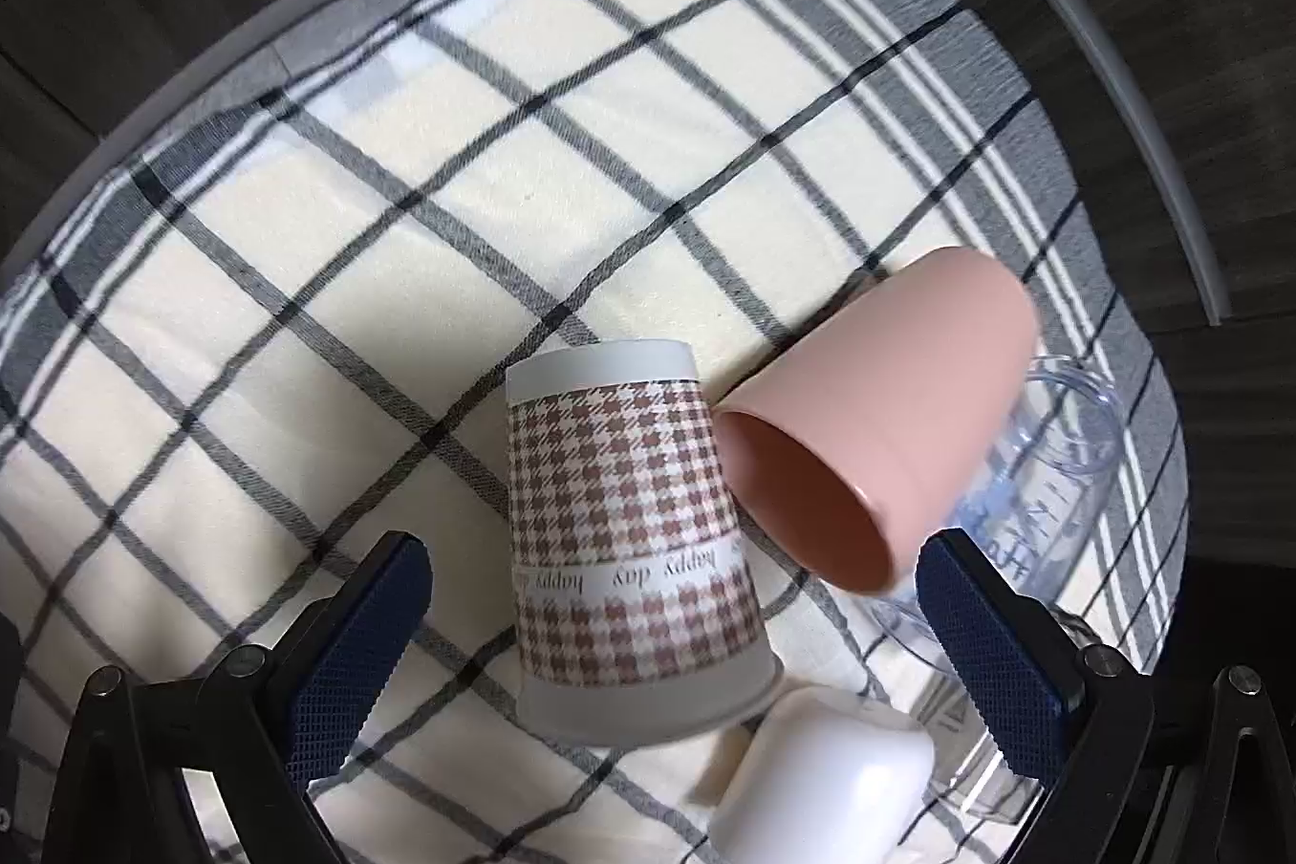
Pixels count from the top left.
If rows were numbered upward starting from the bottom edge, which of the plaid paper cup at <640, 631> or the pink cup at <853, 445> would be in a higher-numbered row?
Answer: the pink cup
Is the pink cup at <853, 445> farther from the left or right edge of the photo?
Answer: left
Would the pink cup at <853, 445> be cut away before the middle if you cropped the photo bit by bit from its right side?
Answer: yes
